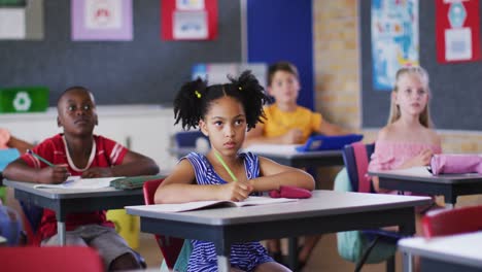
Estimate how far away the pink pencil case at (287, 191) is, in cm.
321.5
